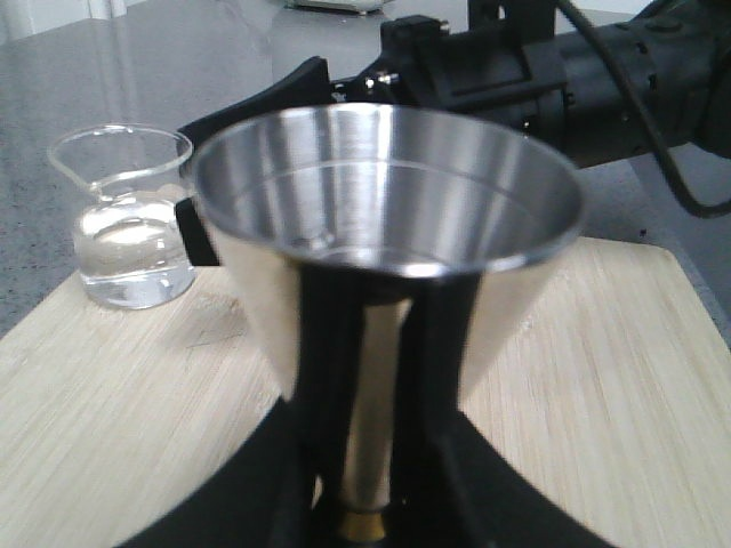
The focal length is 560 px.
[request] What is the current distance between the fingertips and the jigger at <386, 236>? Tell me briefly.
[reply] The distance from the fingertips to the jigger at <386, 236> is 0.044m.
